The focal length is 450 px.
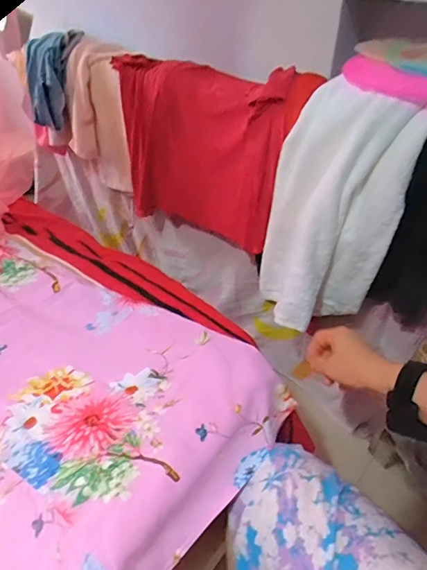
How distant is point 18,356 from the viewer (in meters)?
0.58

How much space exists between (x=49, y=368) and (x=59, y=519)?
18.7 cm

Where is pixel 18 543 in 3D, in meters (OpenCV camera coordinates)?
(-0.192, 0.254, 0.440)

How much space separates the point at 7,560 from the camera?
1.411 feet

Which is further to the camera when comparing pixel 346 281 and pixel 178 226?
pixel 178 226

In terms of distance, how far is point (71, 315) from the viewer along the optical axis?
630 millimetres

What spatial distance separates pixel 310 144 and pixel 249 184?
19.3 centimetres

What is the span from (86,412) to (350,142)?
50.0cm

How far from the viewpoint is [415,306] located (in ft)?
2.64

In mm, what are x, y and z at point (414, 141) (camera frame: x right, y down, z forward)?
(277, -197, 617)

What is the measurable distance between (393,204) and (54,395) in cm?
53.7

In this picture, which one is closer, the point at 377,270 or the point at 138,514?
the point at 138,514

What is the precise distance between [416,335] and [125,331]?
1.794 ft

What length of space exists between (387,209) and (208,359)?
343mm

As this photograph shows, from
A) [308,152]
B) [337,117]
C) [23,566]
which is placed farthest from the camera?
[308,152]

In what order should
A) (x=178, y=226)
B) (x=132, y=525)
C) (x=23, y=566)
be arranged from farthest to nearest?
1. (x=178, y=226)
2. (x=132, y=525)
3. (x=23, y=566)

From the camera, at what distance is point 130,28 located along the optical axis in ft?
3.64

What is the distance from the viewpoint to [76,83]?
3.403 ft

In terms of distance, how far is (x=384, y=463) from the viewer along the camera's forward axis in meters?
0.99

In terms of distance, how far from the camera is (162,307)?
2.198 ft

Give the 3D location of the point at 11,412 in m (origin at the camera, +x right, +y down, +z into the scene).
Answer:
(-0.242, 0.153, 0.537)

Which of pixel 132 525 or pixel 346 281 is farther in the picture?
pixel 346 281

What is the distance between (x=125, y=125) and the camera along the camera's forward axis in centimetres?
102.9
